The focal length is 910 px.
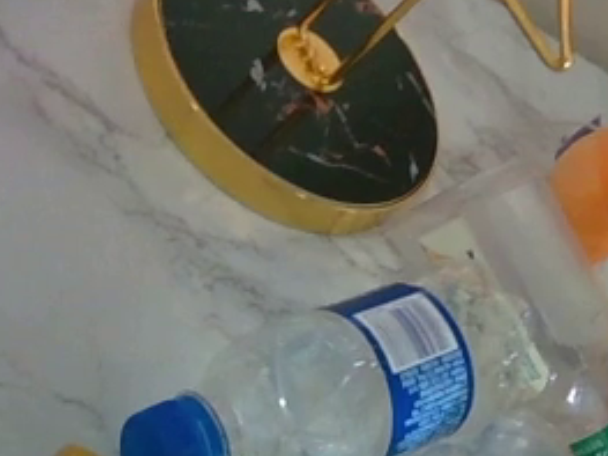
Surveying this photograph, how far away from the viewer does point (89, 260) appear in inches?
12.35

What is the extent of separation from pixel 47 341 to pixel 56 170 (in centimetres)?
6.3

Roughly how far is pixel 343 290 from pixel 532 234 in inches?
3.19

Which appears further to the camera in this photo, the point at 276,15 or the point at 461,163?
the point at 461,163

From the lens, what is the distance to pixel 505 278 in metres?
0.360

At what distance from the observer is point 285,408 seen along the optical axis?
27.8 cm

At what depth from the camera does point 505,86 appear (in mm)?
536

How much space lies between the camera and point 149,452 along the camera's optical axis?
26.0cm

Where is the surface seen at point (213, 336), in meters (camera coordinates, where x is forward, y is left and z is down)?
(0.328, 0.031, 0.037)

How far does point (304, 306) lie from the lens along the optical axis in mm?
360

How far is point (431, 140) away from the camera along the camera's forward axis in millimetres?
427

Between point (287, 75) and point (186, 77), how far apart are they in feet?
0.177

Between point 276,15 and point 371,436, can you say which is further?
point 276,15

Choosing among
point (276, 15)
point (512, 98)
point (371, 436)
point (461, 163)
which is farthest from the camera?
point (512, 98)

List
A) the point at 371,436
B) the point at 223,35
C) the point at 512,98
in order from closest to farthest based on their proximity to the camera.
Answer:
the point at 371,436 < the point at 223,35 < the point at 512,98

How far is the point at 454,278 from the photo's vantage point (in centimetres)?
34.2

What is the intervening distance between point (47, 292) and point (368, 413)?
109mm

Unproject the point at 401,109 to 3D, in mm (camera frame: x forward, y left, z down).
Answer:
(425, -46, -56)

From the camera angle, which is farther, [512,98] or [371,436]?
[512,98]

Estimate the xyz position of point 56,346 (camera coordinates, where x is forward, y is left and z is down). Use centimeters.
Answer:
(29.3, 7.6, 3.6)

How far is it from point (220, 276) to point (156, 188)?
4.1 centimetres

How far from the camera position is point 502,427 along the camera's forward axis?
0.321 metres
